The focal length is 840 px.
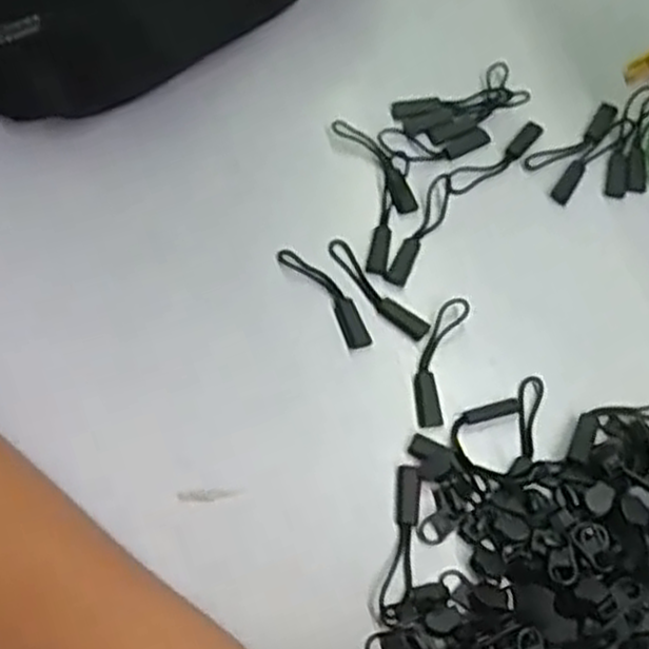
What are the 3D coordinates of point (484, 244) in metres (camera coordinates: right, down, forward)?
(0.073, -0.036, 0.386)

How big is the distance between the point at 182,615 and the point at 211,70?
27.3cm

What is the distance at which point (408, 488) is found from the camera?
0.328 meters

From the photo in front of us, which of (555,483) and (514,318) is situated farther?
(514,318)

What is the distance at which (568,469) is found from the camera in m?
0.329

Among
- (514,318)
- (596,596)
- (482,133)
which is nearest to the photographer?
(596,596)

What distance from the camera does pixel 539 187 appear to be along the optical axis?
40.3 centimetres

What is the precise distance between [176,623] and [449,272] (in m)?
0.200

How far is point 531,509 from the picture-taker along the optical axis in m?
0.320

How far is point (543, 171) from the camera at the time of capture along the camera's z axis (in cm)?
40.7

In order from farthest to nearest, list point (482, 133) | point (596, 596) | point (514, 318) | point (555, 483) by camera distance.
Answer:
point (482, 133) → point (514, 318) → point (555, 483) → point (596, 596)

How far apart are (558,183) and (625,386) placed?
107 mm

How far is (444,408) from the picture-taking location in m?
0.346

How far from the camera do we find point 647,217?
0.398 m

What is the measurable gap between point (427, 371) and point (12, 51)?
0.967 ft

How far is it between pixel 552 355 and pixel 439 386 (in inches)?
2.03

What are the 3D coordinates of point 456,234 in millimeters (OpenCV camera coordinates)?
(61, -41, 389)

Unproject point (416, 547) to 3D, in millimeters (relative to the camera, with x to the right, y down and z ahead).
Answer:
(36, 86, 319)

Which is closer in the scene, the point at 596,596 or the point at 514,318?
the point at 596,596

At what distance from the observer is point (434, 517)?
322mm

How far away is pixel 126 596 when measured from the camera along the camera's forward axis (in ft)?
0.822

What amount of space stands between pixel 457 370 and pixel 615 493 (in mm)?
80

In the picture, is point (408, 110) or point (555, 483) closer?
point (555, 483)
